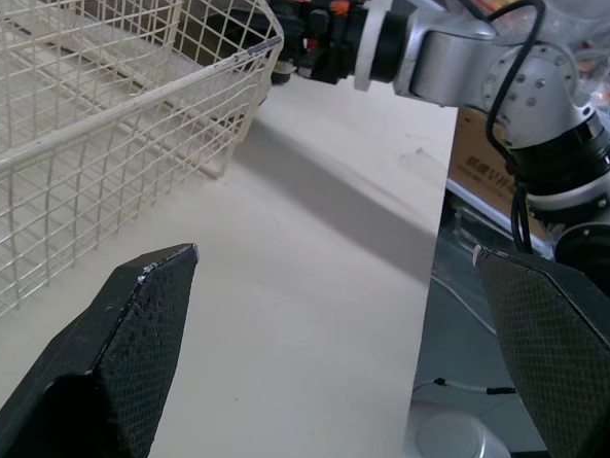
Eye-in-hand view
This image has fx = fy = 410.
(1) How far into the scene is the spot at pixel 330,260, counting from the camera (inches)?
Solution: 11.4 in
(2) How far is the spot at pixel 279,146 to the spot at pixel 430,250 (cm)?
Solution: 15.8 cm
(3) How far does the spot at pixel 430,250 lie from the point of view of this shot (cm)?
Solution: 35.0 cm
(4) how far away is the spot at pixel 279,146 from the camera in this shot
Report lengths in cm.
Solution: 35.1 cm
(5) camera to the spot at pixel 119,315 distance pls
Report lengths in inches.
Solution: 2.5 in
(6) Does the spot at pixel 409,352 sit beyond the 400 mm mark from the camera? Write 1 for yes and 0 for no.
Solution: 0
